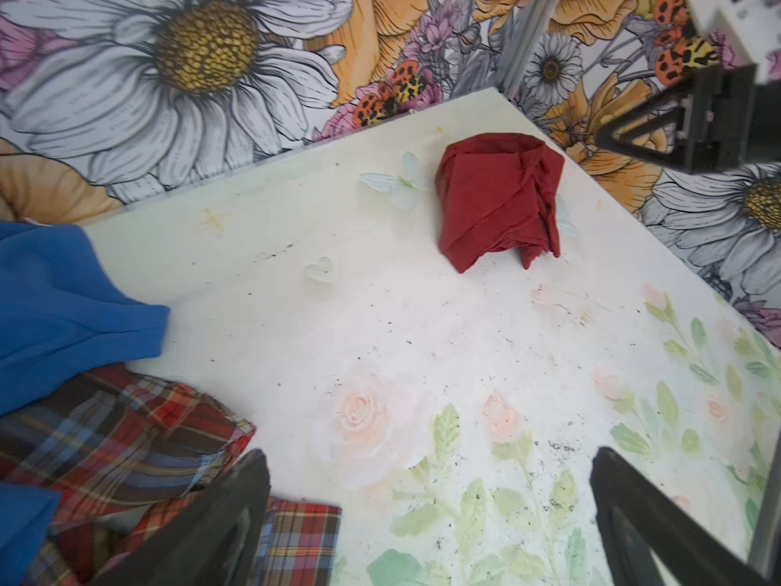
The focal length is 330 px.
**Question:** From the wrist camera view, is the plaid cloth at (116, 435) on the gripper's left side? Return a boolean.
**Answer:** true

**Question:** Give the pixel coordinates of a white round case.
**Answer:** The camera can't see the white round case from here.

